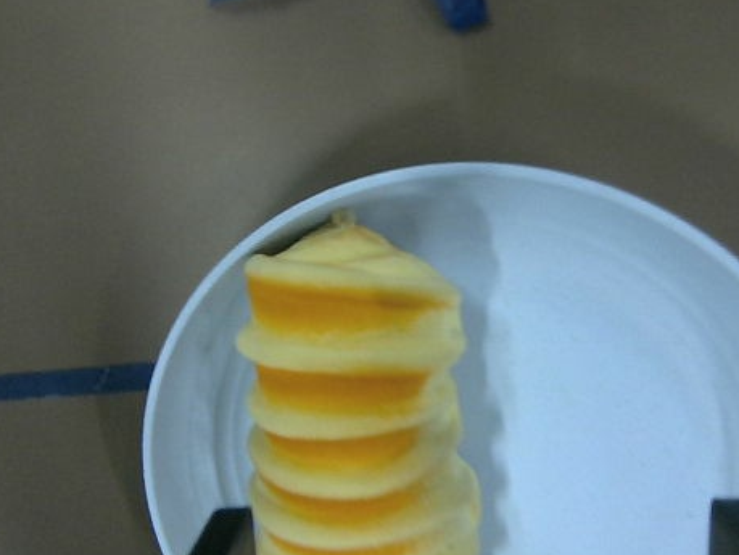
Can you tell how far pixel (x=483, y=515) is from the camera? -> About 23.9 centimeters
Distance of pixel (x=396, y=465) from the lens? -> About 19.3 centimeters
Identify the one closer to the camera: pixel (x=240, y=382) or pixel (x=440, y=464). -> Pixel (x=440, y=464)
Checking: how far is pixel (x=367, y=118) from my camera right now? -> About 21.2 centimeters
Along the viewing direction, how far away is pixel (x=13, y=53)? -> About 23.4 centimeters
How far would I have to move to get from pixel (x=206, y=337) to pixel (x=396, y=465) in a straight line? -> About 6.9 centimeters
